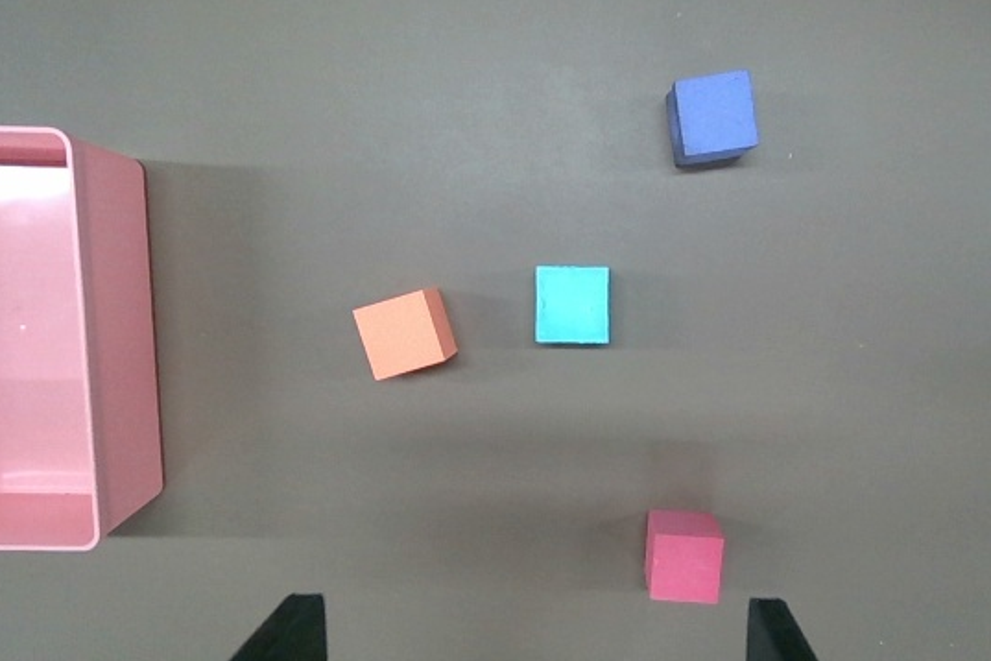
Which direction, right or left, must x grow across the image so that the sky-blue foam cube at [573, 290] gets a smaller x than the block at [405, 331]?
left
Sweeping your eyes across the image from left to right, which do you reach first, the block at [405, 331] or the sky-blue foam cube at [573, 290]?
the block
